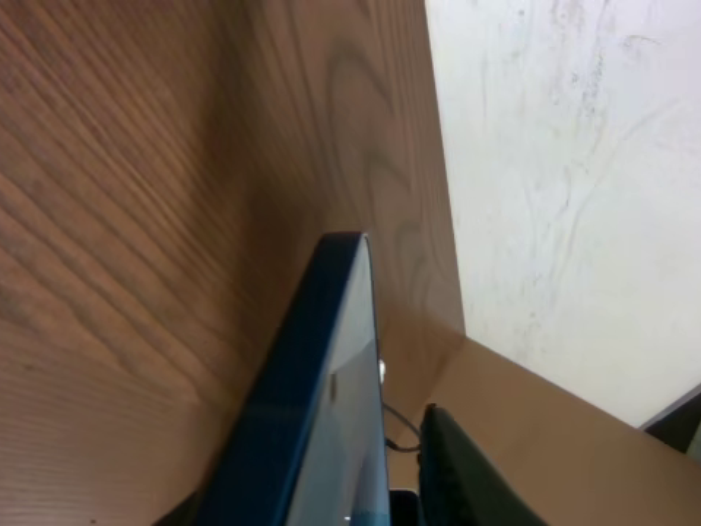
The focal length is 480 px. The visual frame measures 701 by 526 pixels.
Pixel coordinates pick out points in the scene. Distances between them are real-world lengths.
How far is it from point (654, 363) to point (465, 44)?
50.7cm

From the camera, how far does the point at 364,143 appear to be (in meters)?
0.402

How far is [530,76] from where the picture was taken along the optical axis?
378 millimetres

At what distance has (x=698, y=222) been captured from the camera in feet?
1.278

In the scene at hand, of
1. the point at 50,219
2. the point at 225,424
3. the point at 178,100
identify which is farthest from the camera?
the point at 225,424

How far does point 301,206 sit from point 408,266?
10.10 inches

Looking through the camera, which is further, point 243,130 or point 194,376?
point 194,376

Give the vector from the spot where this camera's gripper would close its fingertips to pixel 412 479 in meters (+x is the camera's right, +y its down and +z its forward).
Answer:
(0.116, 0.377, 0.797)

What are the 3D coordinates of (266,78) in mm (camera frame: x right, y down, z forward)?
(-51, -112, 289)

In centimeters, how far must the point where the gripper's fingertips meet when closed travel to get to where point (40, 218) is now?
19.9

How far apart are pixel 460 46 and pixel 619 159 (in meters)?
0.165

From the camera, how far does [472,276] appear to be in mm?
769

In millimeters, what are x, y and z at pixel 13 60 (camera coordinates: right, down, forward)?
(-131, -79, 187)

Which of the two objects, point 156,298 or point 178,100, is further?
point 156,298

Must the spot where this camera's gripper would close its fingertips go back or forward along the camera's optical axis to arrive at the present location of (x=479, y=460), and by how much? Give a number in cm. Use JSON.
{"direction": "back", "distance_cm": 2.7}

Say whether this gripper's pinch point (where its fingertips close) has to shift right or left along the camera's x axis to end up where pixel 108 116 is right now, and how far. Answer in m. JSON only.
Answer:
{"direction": "left", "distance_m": 0.115}

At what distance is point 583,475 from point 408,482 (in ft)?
1.046

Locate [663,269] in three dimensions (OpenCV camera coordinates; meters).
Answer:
(0.315, 0.007, 0.464)

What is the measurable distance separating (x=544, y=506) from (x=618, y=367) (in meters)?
0.312

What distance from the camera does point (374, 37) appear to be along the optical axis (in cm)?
35.1

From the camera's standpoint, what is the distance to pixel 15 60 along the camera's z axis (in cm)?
18.7

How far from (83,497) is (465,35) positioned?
1.464 feet

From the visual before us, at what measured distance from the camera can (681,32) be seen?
0.923 ft

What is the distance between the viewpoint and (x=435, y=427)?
82 millimetres

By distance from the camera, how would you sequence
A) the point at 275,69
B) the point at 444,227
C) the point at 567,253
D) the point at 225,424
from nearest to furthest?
the point at 275,69 → the point at 225,424 → the point at 567,253 → the point at 444,227

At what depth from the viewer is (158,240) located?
0.919 feet

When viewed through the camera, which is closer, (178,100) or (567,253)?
(178,100)
